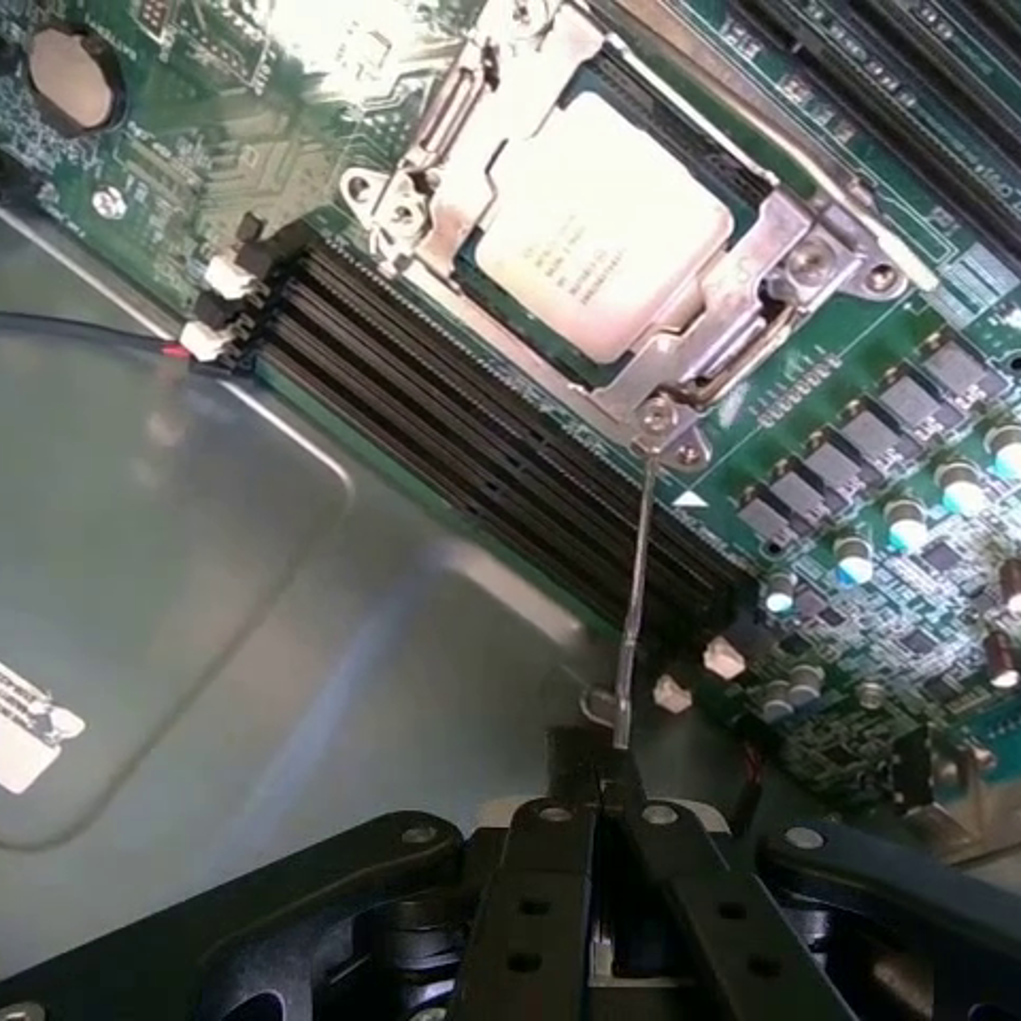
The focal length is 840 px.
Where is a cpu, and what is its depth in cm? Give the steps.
Pixel: (600, 224)
Opposite edges: (506, 150), (670, 296)
Apparent size = √((670 − 506)² + (296 − 150)²) = 220 px
True size ≈ 4.3 cm
Depth = focal length × true size / apparent size = 840 × 4.3 / 220 = 16.4 cm
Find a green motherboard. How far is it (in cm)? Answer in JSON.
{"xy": [909, 298], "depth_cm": 16.3}
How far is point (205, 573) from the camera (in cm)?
18.6
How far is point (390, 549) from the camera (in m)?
0.220
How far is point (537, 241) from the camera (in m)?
0.171
